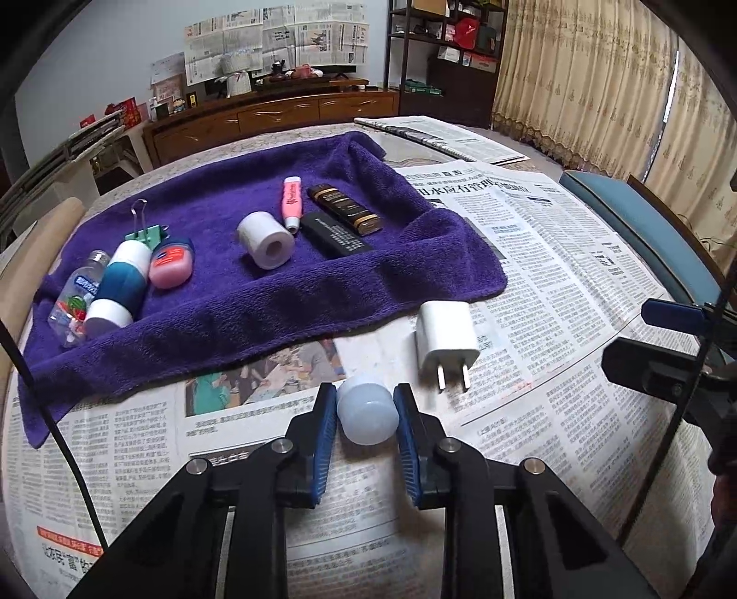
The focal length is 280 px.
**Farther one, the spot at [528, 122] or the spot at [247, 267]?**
spot at [528, 122]

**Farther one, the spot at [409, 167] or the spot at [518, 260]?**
spot at [409, 167]

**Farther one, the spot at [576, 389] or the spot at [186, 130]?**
spot at [186, 130]

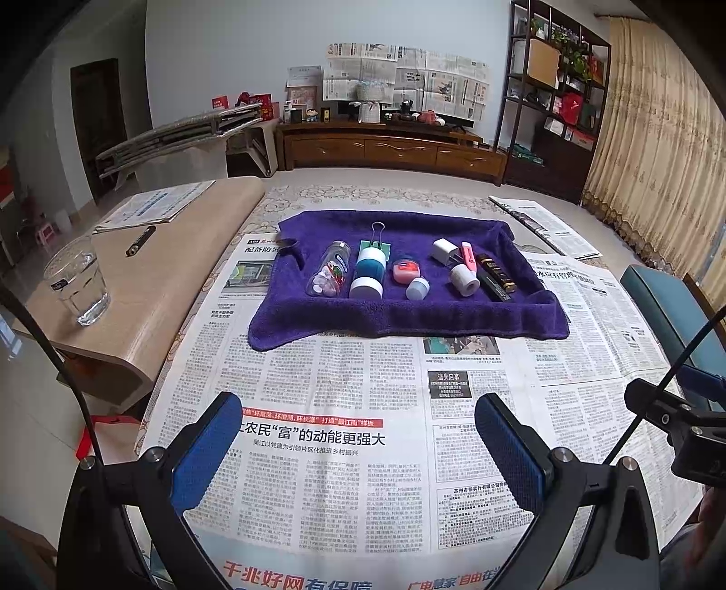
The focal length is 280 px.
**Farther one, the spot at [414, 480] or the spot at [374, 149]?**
spot at [374, 149]

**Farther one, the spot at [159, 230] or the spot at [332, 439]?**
spot at [159, 230]

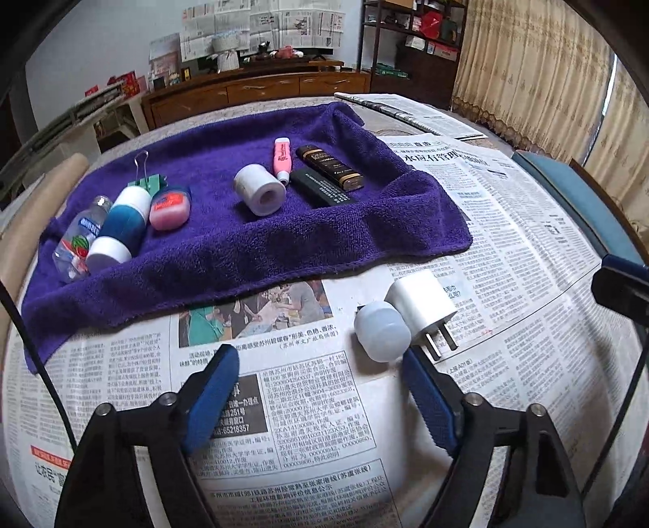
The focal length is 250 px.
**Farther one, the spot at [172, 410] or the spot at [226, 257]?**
spot at [226, 257]

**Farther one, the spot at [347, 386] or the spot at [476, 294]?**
spot at [476, 294]

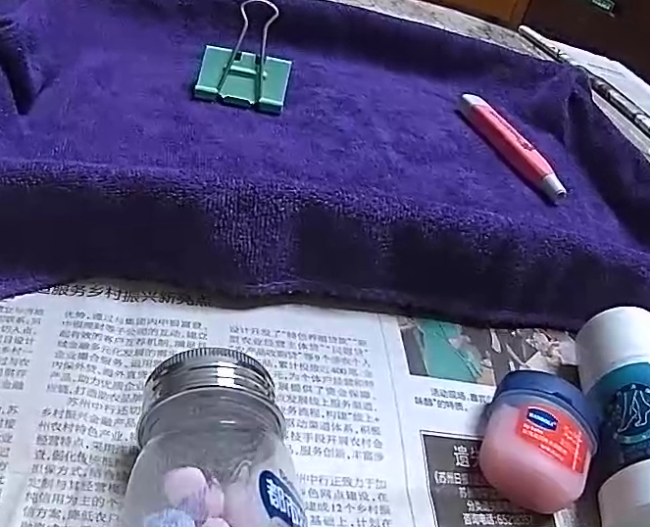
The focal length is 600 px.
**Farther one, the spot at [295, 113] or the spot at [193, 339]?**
spot at [295, 113]

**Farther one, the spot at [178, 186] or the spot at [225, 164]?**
spot at [225, 164]

